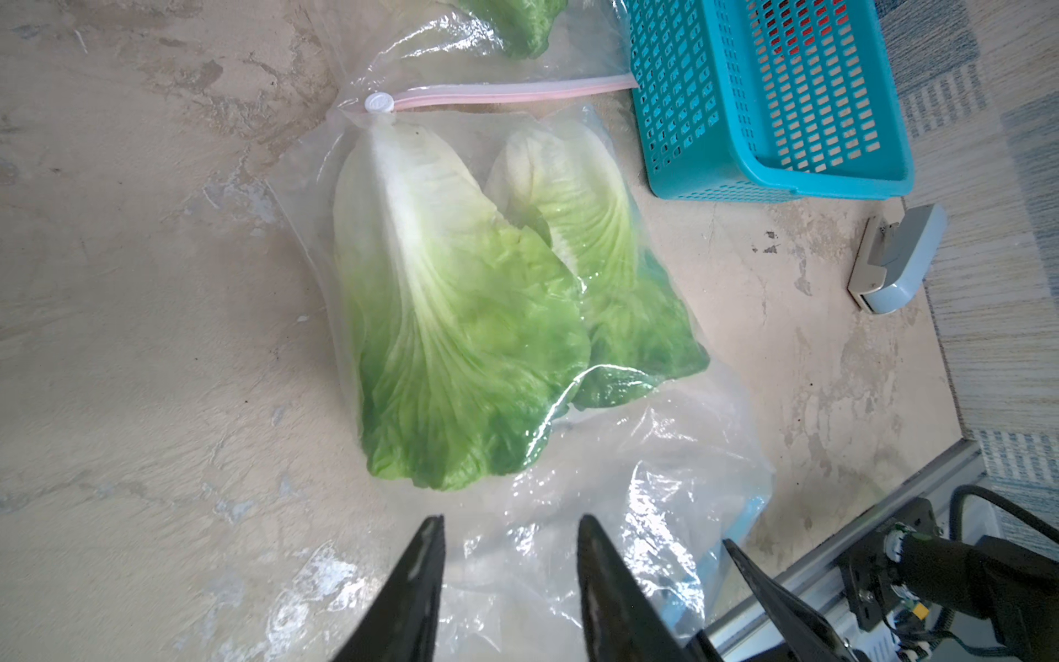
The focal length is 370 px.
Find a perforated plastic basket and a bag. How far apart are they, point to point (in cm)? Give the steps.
Perforated plastic basket: at (766, 95), depth ~ 42.5 cm
Bag: at (538, 391), depth ~ 16.2 cm
Gap in the image plane ~ 39.2 cm
Depth gap = 42.5 - 16.2 = 26.3 cm
Distance = sqrt(gap in the image plane**2 + depth gap**2) = sqrt(39.2**2 + 26.3**2) = 47.2 cm
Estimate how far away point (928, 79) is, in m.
0.56
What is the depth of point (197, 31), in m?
0.21
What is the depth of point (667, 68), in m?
0.29
